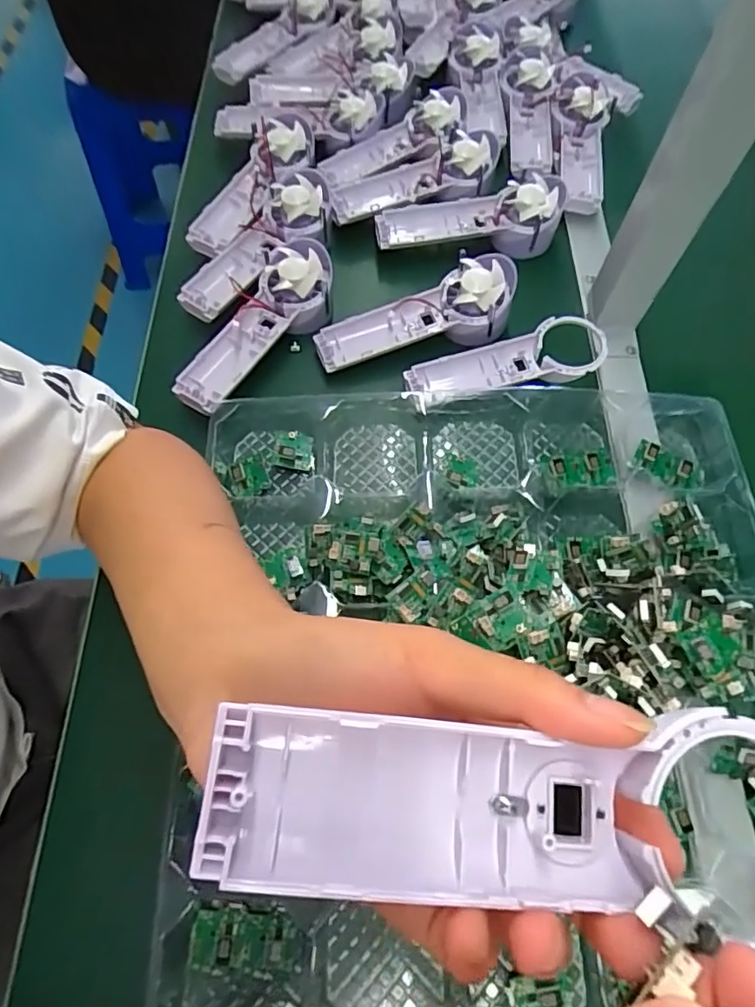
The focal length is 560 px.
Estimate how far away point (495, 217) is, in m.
0.515
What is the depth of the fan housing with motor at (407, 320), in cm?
47.5
